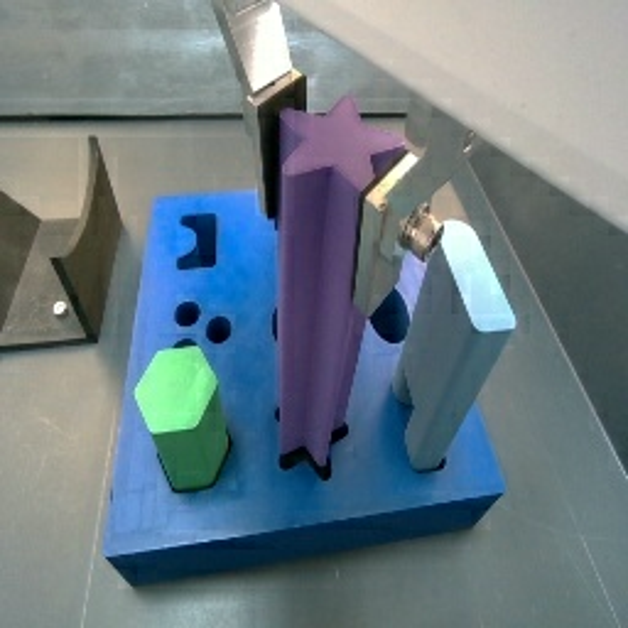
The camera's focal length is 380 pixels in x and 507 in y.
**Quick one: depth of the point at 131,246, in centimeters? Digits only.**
38.1

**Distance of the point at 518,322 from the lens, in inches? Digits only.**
14.1

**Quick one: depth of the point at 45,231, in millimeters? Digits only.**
375

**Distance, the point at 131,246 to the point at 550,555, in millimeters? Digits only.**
402

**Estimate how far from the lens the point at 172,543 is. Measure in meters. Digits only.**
0.203

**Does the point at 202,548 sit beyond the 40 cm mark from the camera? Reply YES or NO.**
NO

